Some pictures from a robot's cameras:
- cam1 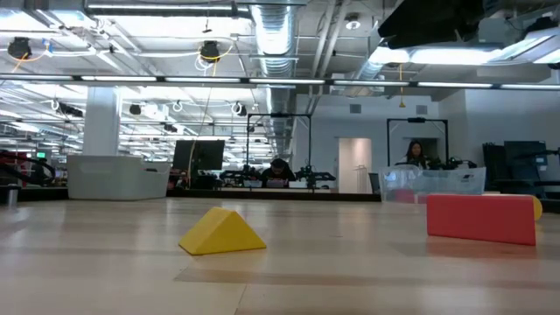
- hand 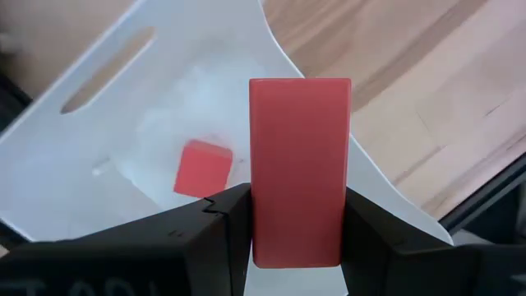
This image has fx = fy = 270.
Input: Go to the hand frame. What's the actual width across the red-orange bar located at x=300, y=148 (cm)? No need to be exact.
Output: 3
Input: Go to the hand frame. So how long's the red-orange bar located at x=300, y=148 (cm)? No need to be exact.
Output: 6
